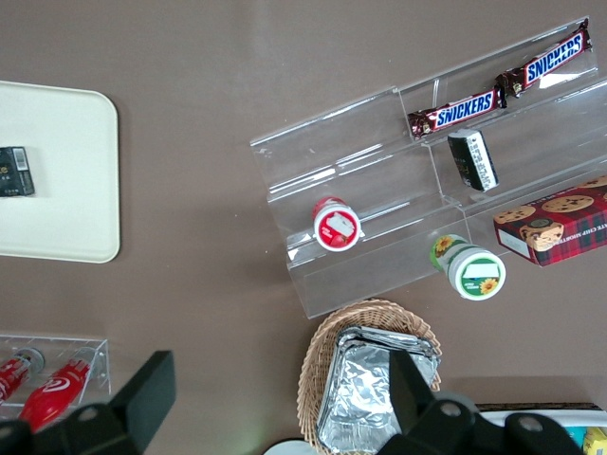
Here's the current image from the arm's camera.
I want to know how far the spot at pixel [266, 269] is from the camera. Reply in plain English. About 601 millimetres from the camera.
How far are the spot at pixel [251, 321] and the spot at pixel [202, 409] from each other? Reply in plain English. My estimate is 189 millimetres.
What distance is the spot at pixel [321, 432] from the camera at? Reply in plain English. The depth is 569 millimetres.
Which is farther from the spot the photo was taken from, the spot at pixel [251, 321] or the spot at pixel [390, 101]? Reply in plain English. I think the spot at pixel [251, 321].
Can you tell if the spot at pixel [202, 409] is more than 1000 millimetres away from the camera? No.
